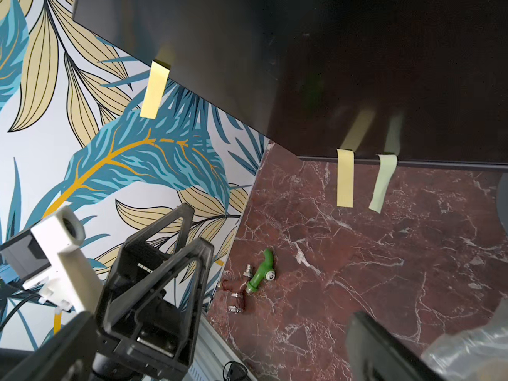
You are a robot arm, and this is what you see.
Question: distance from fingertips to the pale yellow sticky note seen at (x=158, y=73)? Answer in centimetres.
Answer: 25.3 cm

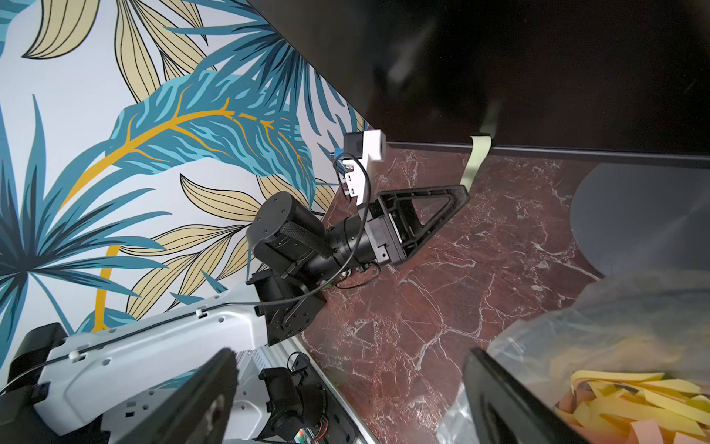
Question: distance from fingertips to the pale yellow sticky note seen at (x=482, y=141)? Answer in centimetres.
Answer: 25.2 cm

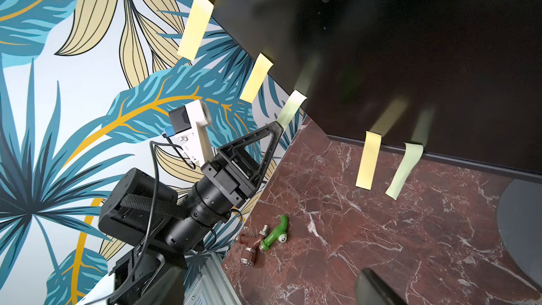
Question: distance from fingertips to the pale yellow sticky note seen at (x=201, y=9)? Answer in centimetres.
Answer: 23.5 cm

